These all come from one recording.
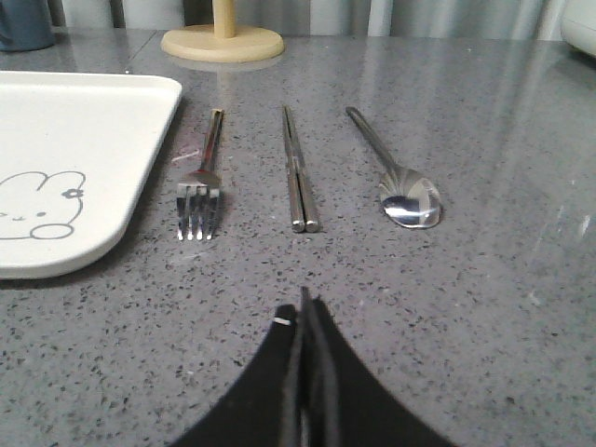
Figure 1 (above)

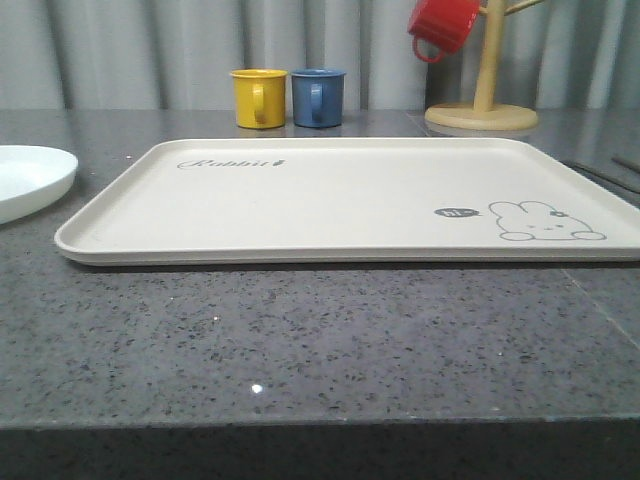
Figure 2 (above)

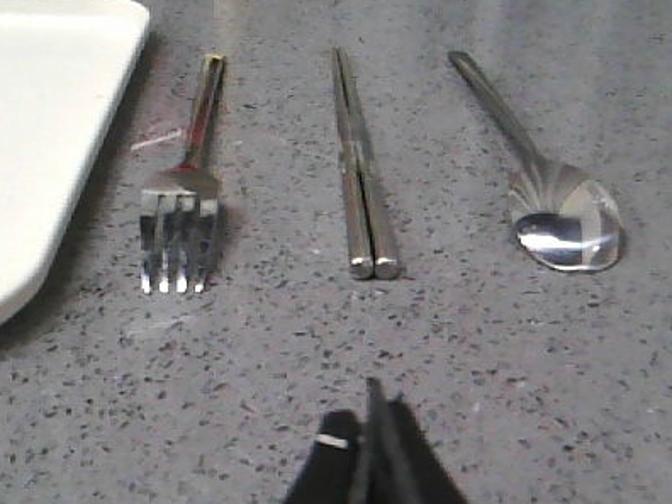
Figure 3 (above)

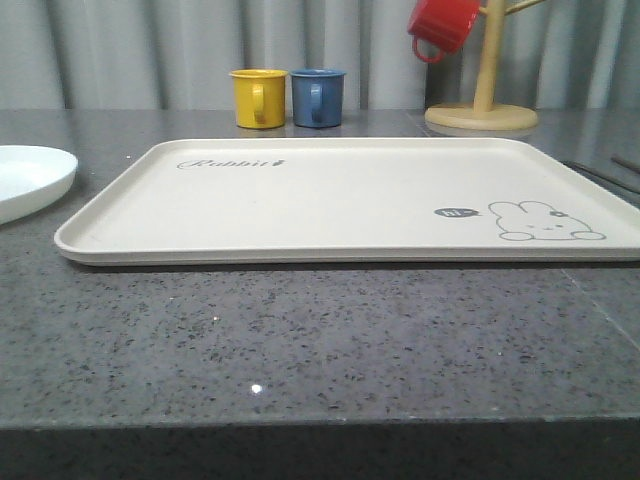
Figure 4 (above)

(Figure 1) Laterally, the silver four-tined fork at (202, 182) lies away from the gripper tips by 5.6 centimetres to the left.
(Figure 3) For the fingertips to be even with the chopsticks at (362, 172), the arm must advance 18.8 centimetres.
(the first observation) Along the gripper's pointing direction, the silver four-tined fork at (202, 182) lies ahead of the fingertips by 14.9 centimetres.
